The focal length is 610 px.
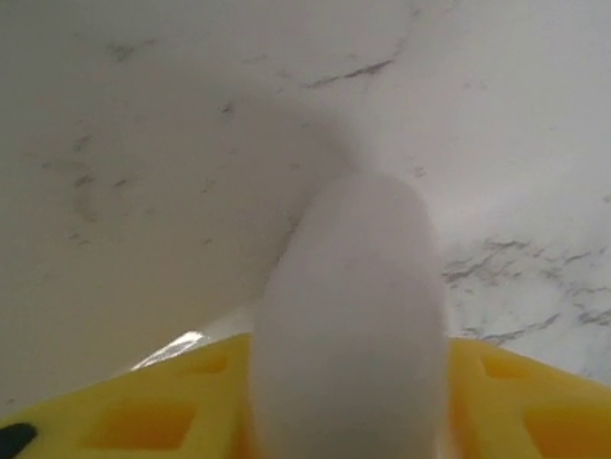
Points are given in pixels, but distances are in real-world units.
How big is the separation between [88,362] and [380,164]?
0.198 ft

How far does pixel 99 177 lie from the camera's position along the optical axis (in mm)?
90

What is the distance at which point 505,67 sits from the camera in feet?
0.40

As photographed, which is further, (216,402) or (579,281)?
(579,281)

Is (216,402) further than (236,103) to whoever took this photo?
No

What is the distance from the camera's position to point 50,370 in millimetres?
95

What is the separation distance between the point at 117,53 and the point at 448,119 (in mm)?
65

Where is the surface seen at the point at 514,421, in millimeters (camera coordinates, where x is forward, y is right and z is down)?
(68, 24, 21)

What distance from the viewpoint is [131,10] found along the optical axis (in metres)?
0.09

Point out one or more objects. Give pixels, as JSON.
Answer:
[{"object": "white charging case", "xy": [353, 278]}]

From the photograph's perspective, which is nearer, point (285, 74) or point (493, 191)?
point (285, 74)

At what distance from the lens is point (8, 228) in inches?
3.40

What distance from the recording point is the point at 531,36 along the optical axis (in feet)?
0.41

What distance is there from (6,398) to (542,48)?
12.0 centimetres

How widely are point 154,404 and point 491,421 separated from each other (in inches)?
1.54

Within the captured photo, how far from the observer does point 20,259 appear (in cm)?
8.8

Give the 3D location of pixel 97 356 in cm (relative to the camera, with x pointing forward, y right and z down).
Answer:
(9.8, -3.2, 2.0)

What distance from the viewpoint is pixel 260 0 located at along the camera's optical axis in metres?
0.09
